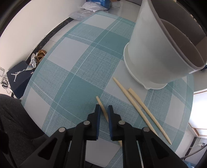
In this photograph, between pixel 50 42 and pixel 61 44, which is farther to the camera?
pixel 50 42

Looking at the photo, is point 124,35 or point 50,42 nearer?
point 124,35

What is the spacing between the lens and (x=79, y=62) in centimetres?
14.1

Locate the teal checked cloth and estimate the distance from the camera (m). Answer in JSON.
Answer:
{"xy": [77, 58], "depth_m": 0.143}

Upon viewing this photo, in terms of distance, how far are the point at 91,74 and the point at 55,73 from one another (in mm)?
73

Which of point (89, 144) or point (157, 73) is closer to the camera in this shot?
point (157, 73)

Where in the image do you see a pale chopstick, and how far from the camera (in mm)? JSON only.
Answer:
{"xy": [99, 101], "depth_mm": 129}

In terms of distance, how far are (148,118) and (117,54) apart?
0.139 metres

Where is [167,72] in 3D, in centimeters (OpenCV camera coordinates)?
(7.7, -1.9, 7.2)

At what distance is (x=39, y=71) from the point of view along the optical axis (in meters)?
0.133

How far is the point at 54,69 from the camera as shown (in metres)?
0.136

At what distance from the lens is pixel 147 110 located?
12.5 cm

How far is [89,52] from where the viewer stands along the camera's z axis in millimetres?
147

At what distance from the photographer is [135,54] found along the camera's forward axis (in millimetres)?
99

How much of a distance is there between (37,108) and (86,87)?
0.115 metres

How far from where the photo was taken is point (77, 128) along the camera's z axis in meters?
0.061

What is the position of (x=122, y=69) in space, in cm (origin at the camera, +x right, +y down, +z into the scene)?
(3.6, -3.6, 14.3)

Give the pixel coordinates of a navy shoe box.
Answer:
(19, 76)

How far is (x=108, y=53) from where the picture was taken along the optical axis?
14.9cm

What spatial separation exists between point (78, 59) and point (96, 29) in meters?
0.099

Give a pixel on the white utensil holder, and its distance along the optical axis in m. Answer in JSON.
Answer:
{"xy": [149, 51], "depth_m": 0.071}
